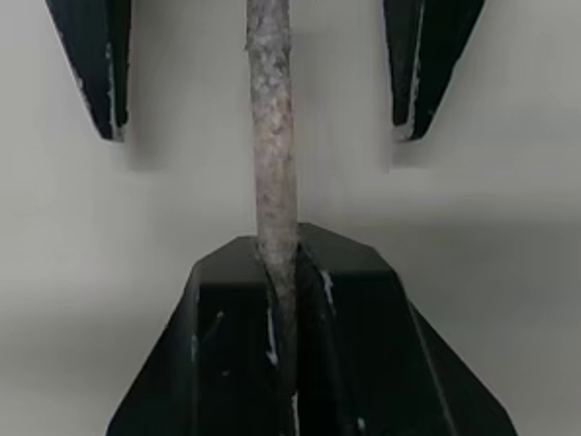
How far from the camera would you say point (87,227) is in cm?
11.4 cm
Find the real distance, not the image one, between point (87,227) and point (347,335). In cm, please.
5.7 cm
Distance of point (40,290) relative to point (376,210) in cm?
5.2 cm
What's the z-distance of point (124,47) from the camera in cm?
9.9 cm
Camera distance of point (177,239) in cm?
11.4 cm
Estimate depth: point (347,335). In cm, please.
7.2 cm
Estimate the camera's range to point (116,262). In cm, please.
11.3 cm
